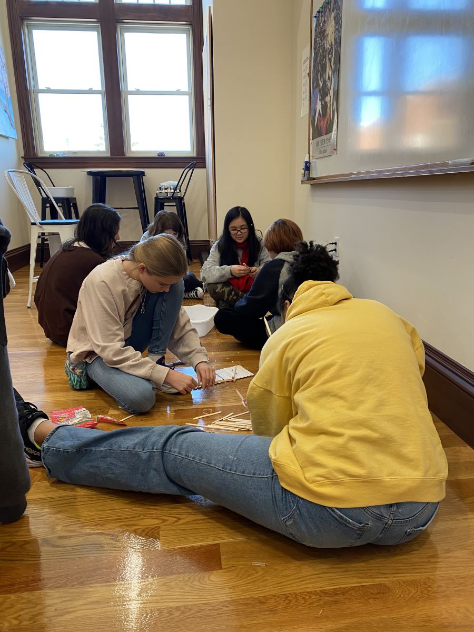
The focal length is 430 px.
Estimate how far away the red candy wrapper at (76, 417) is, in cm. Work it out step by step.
Edge pixels: (50, 415), (96, 421)
Real span ≈ 16.1 cm
Span in the image = √((96 − 50)² + (421 − 415)²) = 46 px
Depth = focal length × real span ÷ span in the image = 430 × 16.1 ÷ 46 = 150.5 cm
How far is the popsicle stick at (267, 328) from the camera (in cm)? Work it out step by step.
Edge pixels: (264, 316), (270, 336)
Real span ≈ 9.9 cm
Span in the image = √((270 − 264)² + (336 − 316)²) = 21 px
Depth = focal length × real span ÷ span in the image = 430 × 9.9 ÷ 21 = 202.7 cm
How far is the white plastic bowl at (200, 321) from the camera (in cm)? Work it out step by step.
Edge pixels: (184, 310), (218, 310)
Real span ≈ 19.3 cm
Span in the image = 218 − 184 = 34 px
Depth = focal length × real span ÷ span in the image = 430 × 19.3 ÷ 34 = 244.1 cm
